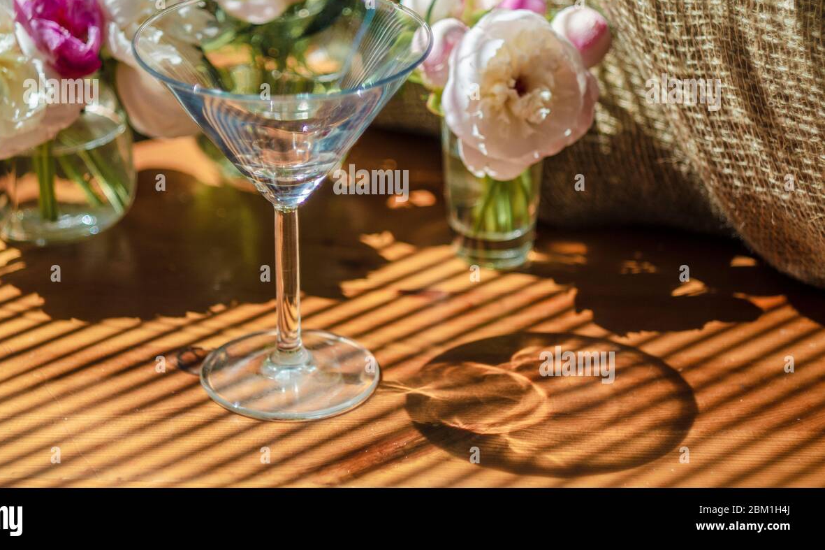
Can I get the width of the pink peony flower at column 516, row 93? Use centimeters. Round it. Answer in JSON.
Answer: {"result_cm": 7}
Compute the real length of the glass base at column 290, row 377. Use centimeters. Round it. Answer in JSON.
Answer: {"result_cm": 7}
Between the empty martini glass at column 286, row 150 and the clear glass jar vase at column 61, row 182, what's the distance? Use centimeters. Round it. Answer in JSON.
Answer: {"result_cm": 20}
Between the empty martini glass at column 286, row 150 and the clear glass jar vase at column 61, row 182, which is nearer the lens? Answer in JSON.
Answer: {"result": "empty martini glass"}
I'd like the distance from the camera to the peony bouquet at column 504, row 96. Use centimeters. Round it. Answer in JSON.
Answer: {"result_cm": 71}
